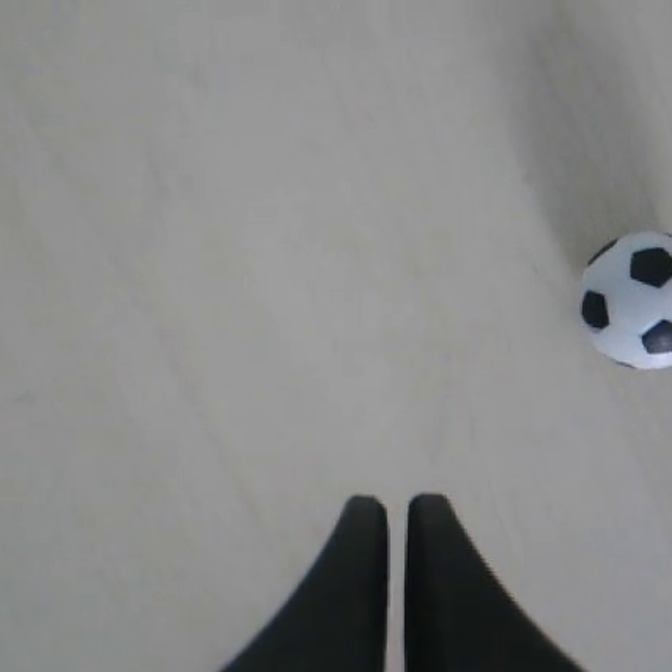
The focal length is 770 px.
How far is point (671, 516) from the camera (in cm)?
22.3
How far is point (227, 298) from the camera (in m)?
0.23
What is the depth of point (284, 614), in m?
0.08
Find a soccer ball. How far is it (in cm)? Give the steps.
Position in the image: (650, 287)
Opposite edges: (650, 232), (650, 369)
Span in the image = 369 - 232 = 137 px
Actual span ≈ 3.4 cm
Depth = focal length * actual span / span in the image = 770 * 3.4 / 137 = 19.1 cm
